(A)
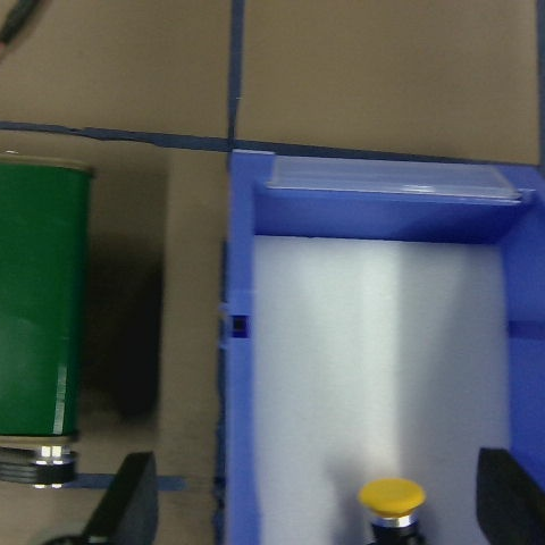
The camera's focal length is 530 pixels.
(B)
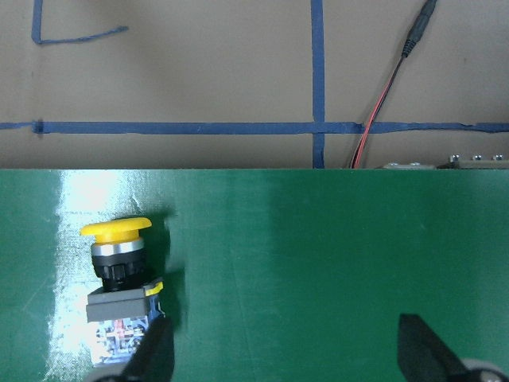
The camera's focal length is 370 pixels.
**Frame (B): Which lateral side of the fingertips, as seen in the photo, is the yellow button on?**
left

